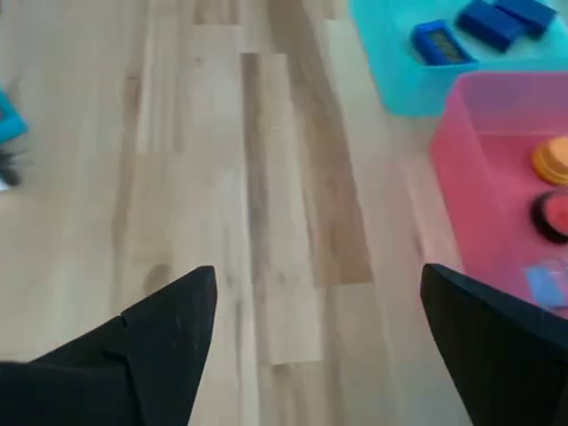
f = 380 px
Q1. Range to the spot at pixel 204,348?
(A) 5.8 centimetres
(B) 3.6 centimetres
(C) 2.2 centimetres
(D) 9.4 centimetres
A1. D

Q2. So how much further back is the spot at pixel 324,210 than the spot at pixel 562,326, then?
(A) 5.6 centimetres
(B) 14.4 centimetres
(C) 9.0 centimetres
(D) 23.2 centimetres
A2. D

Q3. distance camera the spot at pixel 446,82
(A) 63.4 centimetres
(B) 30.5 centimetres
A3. B

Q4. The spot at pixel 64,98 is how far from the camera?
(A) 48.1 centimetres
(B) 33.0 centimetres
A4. B

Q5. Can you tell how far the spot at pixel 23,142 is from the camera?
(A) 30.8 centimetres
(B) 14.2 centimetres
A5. A

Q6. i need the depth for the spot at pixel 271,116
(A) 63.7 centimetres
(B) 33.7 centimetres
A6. B

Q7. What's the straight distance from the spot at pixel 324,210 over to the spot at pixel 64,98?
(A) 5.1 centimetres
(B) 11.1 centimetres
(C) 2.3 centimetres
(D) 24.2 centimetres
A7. D

